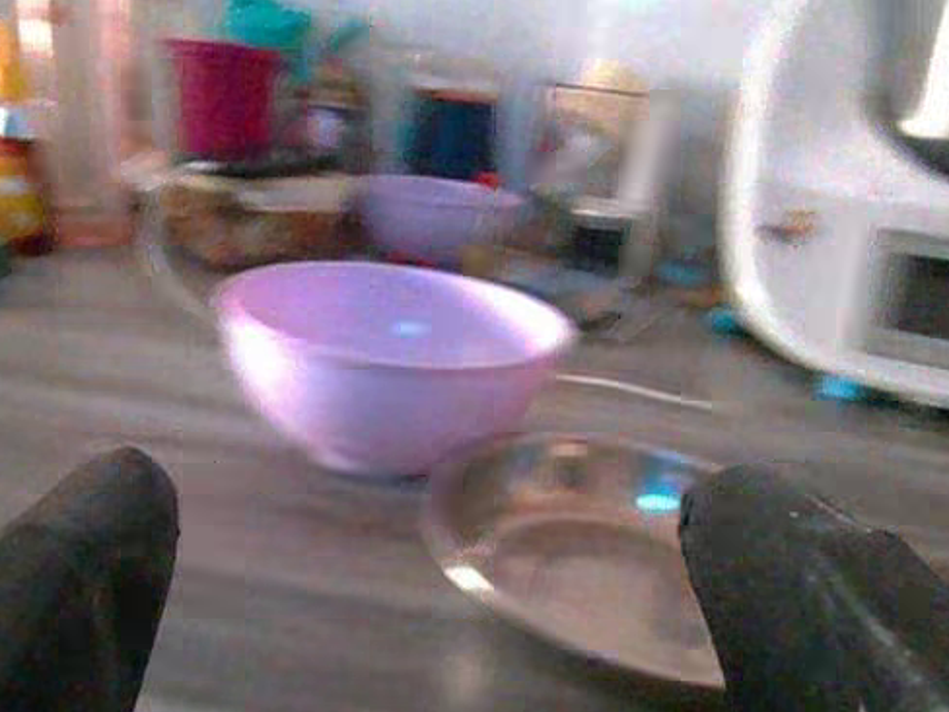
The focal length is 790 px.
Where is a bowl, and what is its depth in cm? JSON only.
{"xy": [384, 366], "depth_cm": 27.2}
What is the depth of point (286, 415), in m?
0.303
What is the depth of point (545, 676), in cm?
22.9
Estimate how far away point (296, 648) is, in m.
0.234
